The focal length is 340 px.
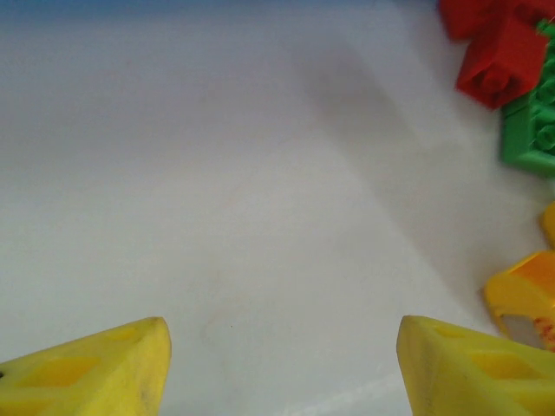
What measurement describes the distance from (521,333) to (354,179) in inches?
4.75

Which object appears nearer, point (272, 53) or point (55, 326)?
point (55, 326)

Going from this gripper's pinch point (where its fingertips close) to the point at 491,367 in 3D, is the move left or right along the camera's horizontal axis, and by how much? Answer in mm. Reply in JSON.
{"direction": "right", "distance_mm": 43}

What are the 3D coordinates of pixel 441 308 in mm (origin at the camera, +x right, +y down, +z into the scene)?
(92, 57, 190)

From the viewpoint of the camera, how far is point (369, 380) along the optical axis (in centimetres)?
17.3

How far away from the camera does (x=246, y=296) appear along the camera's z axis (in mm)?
167

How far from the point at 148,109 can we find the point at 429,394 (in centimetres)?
16.8

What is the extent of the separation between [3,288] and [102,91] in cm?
10.1

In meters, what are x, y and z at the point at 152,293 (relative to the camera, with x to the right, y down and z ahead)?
(-0.058, 0.040, 0.157)

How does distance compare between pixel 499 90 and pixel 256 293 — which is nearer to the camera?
pixel 256 293

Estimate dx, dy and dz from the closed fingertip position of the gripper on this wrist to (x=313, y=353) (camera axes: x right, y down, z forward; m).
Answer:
(0.016, 0.038, 0.076)

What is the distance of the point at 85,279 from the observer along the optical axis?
0.152m

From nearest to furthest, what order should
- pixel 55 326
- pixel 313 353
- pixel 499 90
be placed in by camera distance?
pixel 55 326 → pixel 313 353 → pixel 499 90

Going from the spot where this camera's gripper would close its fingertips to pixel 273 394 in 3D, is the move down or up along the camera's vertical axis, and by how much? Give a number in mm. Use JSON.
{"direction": "down", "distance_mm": 54}

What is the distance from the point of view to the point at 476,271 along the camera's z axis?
7.86 inches

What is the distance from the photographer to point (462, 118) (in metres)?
0.219

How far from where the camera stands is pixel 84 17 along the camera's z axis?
0.175 m

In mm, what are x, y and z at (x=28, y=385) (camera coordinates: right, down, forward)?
(-45, 32, 61)

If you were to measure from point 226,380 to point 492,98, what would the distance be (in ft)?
0.756

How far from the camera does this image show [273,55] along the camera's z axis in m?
0.196

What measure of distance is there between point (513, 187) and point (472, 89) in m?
0.069

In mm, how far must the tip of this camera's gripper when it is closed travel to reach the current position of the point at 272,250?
82

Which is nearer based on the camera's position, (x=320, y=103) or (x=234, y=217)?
(x=234, y=217)

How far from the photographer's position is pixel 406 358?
0.088 m

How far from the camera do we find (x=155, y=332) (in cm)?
8.5

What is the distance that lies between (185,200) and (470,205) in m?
0.169

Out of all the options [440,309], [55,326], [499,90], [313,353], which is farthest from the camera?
[499,90]
